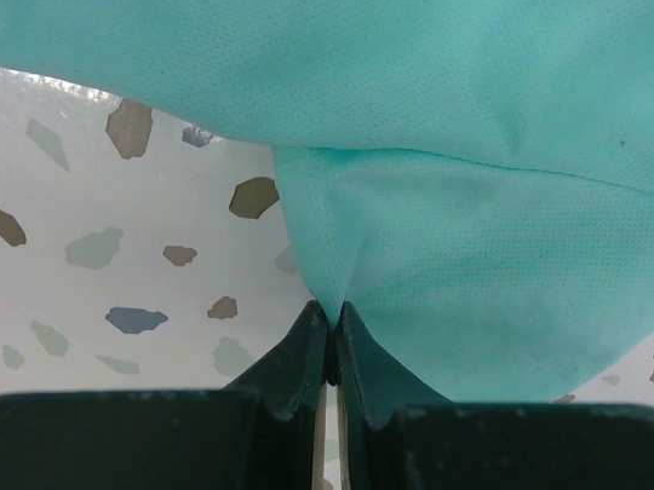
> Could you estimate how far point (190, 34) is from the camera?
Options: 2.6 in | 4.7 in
4.7 in
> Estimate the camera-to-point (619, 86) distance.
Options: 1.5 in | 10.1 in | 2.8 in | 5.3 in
5.3 in
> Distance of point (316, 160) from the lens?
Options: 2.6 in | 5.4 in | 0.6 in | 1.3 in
5.4 in
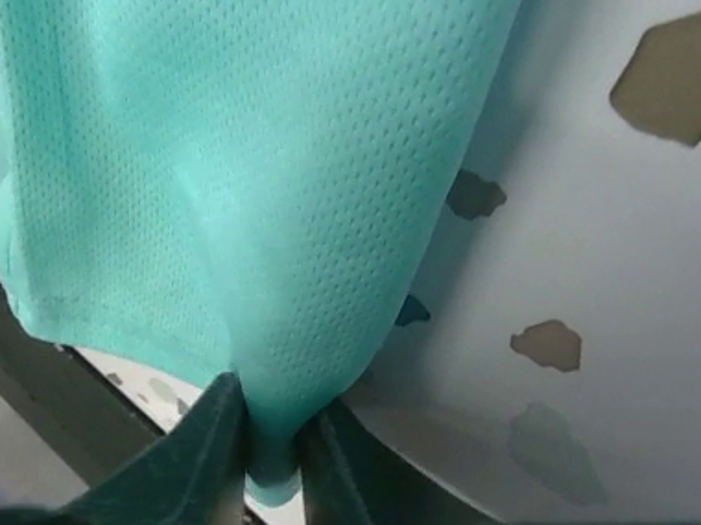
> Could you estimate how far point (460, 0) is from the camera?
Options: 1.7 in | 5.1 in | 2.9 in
2.9 in
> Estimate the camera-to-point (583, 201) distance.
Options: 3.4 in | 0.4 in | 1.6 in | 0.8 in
3.4 in
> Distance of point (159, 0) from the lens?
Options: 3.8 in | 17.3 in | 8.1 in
3.8 in
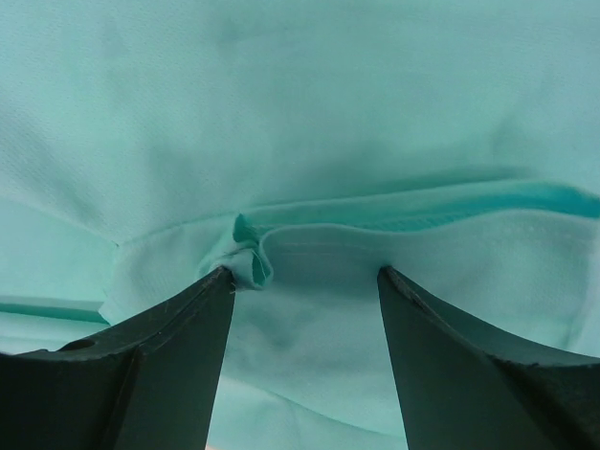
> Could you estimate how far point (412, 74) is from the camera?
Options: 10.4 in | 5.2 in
5.2 in
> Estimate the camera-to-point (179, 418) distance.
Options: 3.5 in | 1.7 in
3.5 in
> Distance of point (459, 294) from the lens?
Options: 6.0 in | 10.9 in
6.0 in
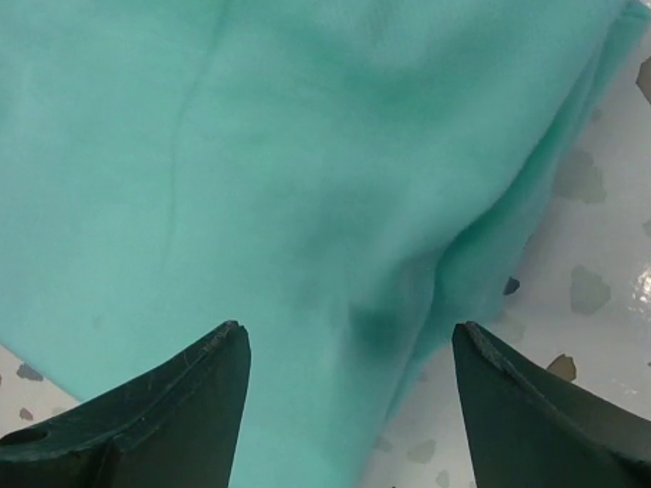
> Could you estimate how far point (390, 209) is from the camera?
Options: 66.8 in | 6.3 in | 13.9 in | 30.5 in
6.3 in
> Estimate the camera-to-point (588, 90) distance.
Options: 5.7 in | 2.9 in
5.7 in
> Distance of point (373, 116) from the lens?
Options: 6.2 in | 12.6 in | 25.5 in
6.2 in
